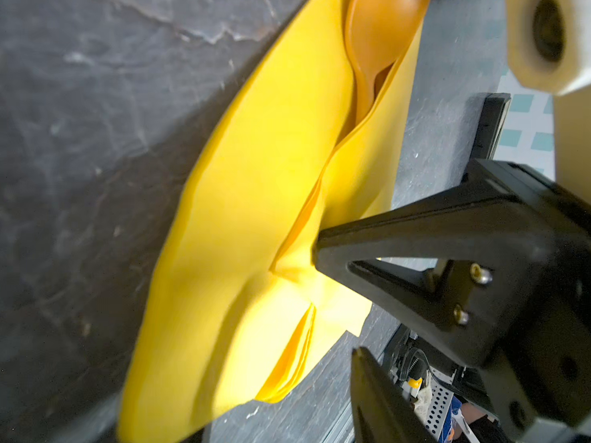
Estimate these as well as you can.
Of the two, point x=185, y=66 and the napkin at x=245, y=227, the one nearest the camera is point x=185, y=66.
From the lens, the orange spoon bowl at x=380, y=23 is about 10.4cm away.
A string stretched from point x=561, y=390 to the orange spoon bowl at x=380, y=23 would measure 13.5cm.
